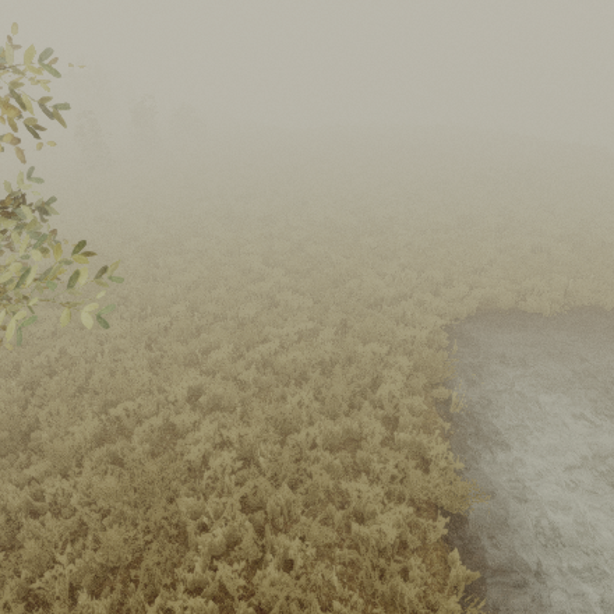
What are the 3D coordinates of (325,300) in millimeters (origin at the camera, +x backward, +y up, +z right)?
(-11372, 203, 431)

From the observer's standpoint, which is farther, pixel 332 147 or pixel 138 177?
pixel 332 147

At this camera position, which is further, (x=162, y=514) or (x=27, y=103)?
(x=162, y=514)

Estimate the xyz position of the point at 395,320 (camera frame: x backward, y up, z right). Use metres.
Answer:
(-11.21, -0.27, 2.11)

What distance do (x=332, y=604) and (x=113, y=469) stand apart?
3.63 metres

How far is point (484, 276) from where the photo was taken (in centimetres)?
1325

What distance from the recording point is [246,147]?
105ft

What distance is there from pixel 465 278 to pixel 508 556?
24.8 ft

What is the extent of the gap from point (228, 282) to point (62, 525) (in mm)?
7242

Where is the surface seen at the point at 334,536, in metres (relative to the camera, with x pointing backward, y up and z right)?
(-6.14, -2.94, 0.32)

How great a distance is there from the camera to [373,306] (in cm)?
1158

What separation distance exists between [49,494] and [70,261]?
191 inches

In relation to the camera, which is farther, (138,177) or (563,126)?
(563,126)

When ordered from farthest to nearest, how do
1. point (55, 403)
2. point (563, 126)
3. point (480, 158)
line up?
point (563, 126)
point (480, 158)
point (55, 403)

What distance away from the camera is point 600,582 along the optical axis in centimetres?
620

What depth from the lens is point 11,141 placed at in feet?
9.55

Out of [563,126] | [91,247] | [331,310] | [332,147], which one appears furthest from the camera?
[563,126]

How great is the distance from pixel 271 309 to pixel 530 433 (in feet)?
18.9

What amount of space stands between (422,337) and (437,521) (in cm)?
420

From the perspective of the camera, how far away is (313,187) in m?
21.7

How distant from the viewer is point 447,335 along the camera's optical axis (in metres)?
10.5

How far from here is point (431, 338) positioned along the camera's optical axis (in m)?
10.1
